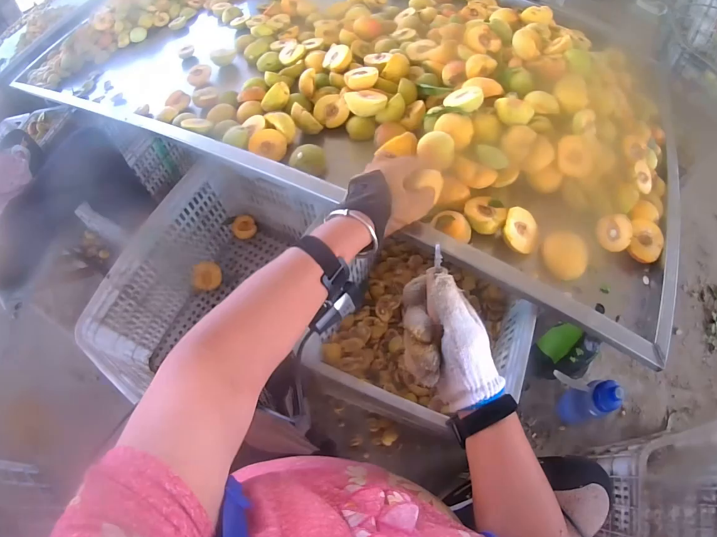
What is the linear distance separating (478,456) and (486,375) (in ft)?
0.28

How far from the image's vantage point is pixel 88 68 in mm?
910

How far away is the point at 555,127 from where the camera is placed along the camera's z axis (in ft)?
1.77

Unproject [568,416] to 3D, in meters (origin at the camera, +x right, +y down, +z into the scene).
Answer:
(0.468, 0.325, 0.717)

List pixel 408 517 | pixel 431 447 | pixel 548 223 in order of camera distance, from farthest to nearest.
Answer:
pixel 431 447 → pixel 548 223 → pixel 408 517

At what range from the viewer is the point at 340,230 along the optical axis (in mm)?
399

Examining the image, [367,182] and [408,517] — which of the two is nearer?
[408,517]

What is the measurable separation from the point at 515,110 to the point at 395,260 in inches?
19.19

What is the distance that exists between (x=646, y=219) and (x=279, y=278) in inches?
22.33

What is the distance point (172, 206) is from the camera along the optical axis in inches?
29.88

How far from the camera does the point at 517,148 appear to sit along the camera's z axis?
0.53 meters

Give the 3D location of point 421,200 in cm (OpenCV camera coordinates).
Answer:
(7.6, -8.4, 46.3)

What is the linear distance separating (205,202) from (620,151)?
0.87 m

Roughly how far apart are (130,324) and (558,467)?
0.87m

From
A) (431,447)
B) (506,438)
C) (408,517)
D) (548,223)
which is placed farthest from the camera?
(431,447)

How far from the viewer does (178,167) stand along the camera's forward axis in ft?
3.38

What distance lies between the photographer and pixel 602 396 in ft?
1.96

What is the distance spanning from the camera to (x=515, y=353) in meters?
0.59

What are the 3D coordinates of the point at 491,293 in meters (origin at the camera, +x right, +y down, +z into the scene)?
(0.302, 0.055, 0.839)

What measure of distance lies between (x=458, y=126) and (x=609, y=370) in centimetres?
73.1

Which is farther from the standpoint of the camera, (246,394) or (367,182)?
(367,182)

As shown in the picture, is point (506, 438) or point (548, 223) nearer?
point (506, 438)

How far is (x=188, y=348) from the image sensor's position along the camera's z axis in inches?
11.00
